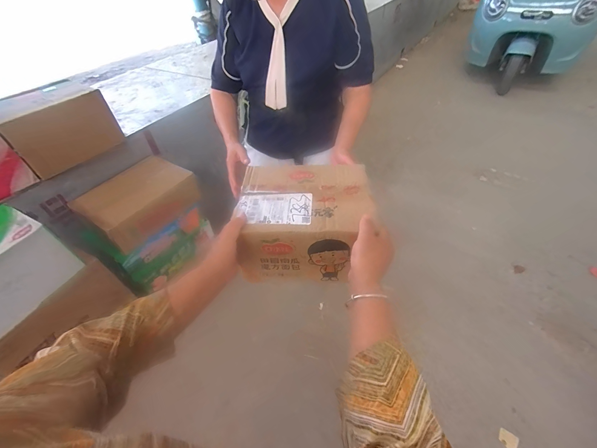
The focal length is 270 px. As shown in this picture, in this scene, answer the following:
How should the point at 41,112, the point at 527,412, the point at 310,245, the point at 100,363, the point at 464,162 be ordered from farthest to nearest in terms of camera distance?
the point at 464,162 > the point at 527,412 > the point at 41,112 > the point at 310,245 > the point at 100,363

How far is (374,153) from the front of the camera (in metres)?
2.096

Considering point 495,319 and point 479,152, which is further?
point 479,152

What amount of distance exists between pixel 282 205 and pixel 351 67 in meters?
0.530

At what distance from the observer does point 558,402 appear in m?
1.079

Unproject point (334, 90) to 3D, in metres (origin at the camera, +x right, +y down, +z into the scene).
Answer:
(0.106, -0.393, 0.810)

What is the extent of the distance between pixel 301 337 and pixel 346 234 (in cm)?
106.0

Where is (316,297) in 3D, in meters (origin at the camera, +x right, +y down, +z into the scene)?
(0.093, 0.390, 1.447)

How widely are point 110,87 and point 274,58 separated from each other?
1.353 m

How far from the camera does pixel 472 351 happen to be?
3.981 ft

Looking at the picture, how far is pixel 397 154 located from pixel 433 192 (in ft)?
1.488

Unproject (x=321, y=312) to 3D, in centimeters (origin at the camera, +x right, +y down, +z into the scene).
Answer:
(11.9, 45.6, 140.8)

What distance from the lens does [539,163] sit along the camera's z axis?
2.122 m

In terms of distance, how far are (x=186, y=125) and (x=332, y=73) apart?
1035 millimetres

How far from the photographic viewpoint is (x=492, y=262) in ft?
5.151

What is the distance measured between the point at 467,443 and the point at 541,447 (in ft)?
0.778

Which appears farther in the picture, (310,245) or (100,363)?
(310,245)

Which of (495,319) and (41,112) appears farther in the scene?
(495,319)

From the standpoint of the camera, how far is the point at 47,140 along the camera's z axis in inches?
40.72

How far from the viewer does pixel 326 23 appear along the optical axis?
0.716 metres

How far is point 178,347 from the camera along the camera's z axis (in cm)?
130.2

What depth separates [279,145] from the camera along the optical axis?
0.901 meters

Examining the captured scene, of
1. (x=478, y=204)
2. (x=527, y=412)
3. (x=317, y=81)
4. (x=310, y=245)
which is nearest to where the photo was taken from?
(x=310, y=245)
